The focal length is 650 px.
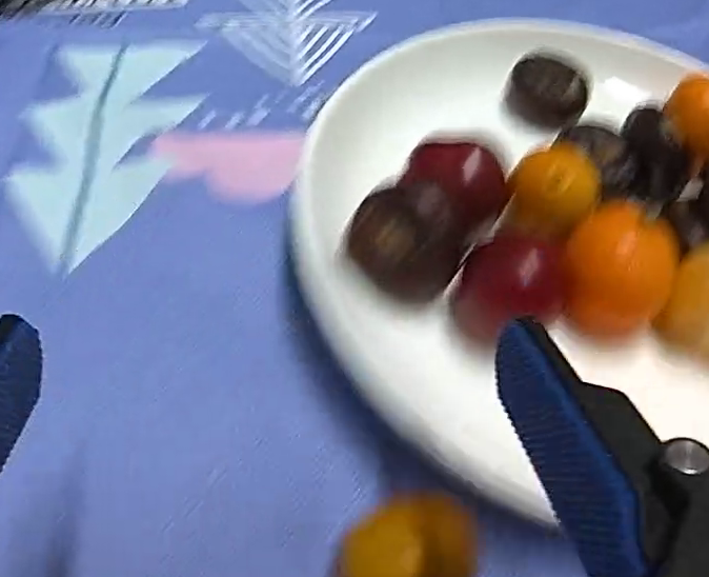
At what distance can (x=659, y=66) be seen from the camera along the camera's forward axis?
0.302 metres

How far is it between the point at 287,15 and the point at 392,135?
0.149m

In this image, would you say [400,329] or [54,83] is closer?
[400,329]

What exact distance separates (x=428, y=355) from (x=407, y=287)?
0.024 m

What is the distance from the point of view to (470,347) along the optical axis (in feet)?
0.727

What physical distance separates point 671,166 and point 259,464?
19.6cm

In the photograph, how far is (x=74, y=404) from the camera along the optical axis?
0.206 meters

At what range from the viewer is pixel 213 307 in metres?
0.235

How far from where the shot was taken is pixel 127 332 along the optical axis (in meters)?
0.226

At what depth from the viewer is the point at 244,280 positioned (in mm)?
243

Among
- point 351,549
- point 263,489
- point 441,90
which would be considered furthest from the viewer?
point 441,90

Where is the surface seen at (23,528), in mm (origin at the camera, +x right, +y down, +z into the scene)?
(-99, 81, 176)

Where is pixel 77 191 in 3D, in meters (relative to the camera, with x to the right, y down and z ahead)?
(-0.123, -0.041, 0.267)

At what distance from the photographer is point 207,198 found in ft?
0.878

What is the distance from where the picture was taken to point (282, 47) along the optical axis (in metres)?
0.344

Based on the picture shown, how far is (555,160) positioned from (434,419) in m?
0.111

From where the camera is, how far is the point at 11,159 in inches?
10.92

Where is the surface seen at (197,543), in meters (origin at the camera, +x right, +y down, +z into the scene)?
(-0.044, 0.079, 0.182)

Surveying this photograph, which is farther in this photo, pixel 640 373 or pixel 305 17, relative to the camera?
pixel 305 17

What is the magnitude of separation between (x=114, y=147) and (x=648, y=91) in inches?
10.78

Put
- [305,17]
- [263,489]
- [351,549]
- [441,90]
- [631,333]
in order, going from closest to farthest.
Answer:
[351,549] < [263,489] < [631,333] < [441,90] < [305,17]

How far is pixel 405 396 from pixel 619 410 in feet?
0.301

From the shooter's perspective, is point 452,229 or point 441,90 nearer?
point 452,229
